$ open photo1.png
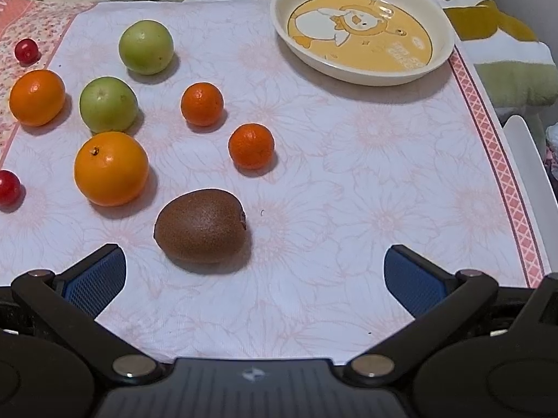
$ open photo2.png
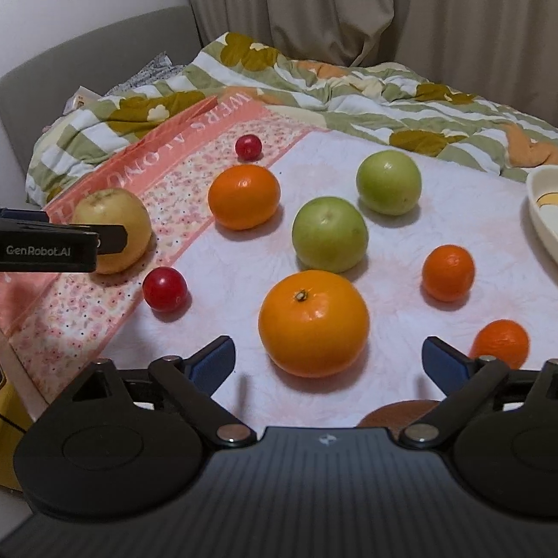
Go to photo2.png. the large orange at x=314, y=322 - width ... 2.2 inches
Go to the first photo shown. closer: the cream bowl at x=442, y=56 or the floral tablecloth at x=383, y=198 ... the floral tablecloth
